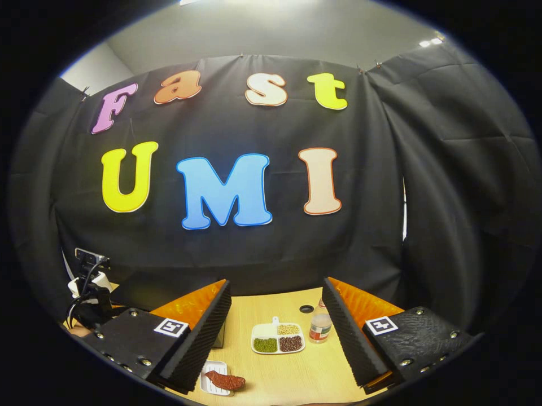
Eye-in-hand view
| farther of pixel (248, 329) and pixel (213, 93) | Pixel (213, 93). |
| true distance pixel (248, 329) to pixel (311, 140) | 794 mm. |
| depth at pixel (311, 140) | 645 mm. |
| pixel (363, 220) depth | 663 mm. |
| pixel (314, 137) camera depth | 646 mm. |
| estimated 3D distance, pixel (180, 265) to pixel (213, 93) | 781 mm. |
| pixel (314, 137) → pixel (264, 247) length | 508 mm. |
| pixel (264, 247) depth | 639 mm. |
